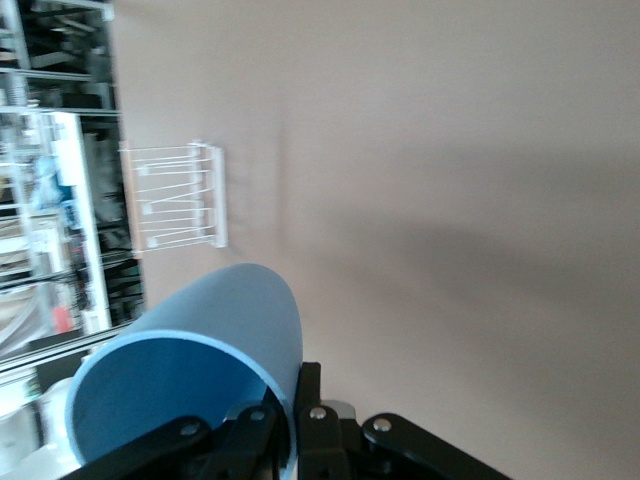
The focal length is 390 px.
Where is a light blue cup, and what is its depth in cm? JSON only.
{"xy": [205, 354], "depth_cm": 20.2}
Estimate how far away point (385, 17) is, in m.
0.464
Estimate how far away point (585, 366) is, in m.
0.365
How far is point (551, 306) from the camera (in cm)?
37.9
